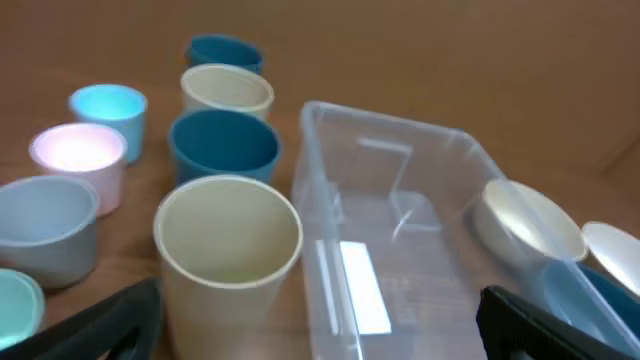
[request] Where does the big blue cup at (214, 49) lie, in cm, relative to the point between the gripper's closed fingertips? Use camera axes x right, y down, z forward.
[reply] (-14.1, -20.9, 33.5)
